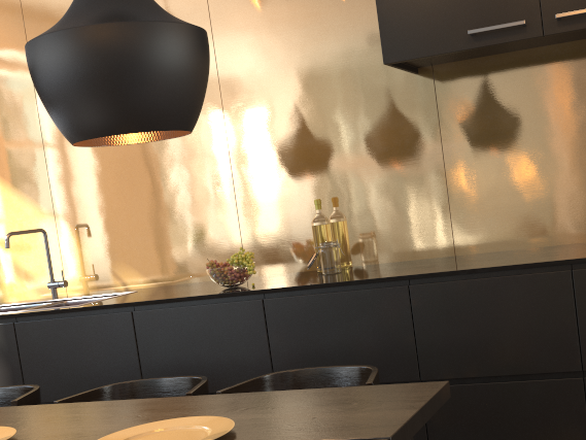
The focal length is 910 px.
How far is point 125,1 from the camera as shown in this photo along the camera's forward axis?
2.09m

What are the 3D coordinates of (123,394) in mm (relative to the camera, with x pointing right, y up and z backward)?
(-597, -616, -3260)

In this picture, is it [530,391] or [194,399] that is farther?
[530,391]

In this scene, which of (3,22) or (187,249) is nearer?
(187,249)

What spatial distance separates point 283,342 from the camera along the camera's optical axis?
3.73 meters

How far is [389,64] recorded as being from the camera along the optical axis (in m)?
3.74

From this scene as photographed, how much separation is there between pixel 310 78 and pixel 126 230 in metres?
1.28

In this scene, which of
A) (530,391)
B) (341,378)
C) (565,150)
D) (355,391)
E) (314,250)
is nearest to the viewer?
(355,391)

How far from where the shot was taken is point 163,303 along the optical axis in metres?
3.97

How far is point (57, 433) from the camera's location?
99.5 inches

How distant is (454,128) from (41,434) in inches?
91.7

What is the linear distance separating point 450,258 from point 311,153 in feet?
2.81

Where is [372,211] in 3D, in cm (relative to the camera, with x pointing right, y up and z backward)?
(37, 4, -428)

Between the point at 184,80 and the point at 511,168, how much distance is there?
2272 millimetres

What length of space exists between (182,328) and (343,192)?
101 cm

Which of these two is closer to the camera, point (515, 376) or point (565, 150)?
point (515, 376)

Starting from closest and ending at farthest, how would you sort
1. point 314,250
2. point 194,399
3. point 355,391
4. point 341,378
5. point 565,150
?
1. point 355,391
2. point 194,399
3. point 341,378
4. point 565,150
5. point 314,250

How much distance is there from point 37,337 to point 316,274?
129cm

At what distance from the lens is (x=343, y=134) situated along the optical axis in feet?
14.2

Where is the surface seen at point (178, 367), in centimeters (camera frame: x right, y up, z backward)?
(-49, -63, -394)

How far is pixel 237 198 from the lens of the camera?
15.0ft

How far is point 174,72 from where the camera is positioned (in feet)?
6.76

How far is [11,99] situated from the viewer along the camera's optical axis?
505cm
